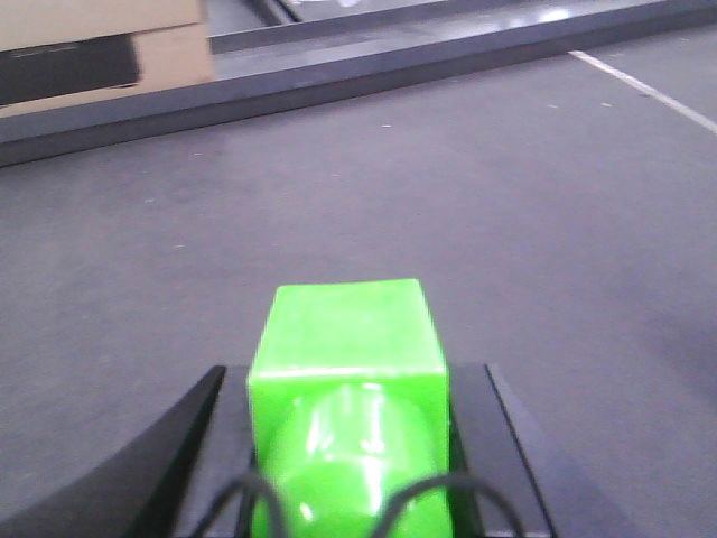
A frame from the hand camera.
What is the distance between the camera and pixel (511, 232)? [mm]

Around 726 millimeters

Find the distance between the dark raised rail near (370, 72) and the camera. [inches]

Around 39.3 inches

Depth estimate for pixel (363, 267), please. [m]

Around 0.678 meters

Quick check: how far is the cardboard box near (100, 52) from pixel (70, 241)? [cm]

Around 28.3 centimeters

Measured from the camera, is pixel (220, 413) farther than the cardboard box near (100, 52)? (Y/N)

N

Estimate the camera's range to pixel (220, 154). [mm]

Around 873 millimeters

